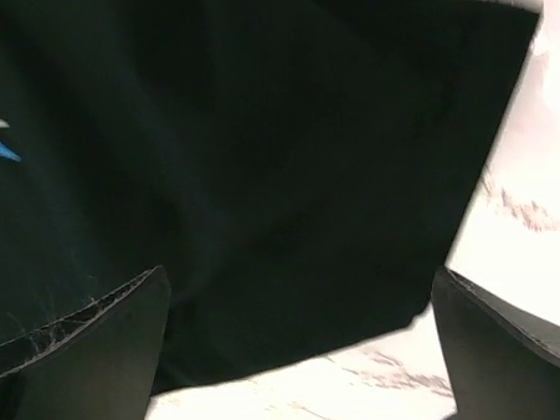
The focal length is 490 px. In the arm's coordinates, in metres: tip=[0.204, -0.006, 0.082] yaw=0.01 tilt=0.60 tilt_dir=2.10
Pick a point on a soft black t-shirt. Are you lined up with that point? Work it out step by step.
Soft black t-shirt: at (138, 100)
Going straight down, the gripper lands at: (348, 210)
Offset right in the image ≈ -0.096 m
Offset up in the image ≈ 0.044 m
Image right, in the arm's axes = (cos(yaw), sin(yaw)) = (cos(0.01), sin(0.01)) = (1.000, 0.010)
Image up, in the arm's axes = (-sin(yaw), cos(yaw)) = (-0.010, 1.000)
Move = offset right × image right + offset up × image up = -0.096 × (1.000, 0.010) + 0.044 × (-0.010, 1.000) = (-0.096, 0.043) m
Goal = tip + move = (0.204, -0.006) + (-0.096, 0.043) = (0.108, 0.037) m
Distance to move = √((-0.096)² + 0.043²) = 0.105 m
Lined up (within 0.02 m)? 0.105 ≥ 0.02, so no
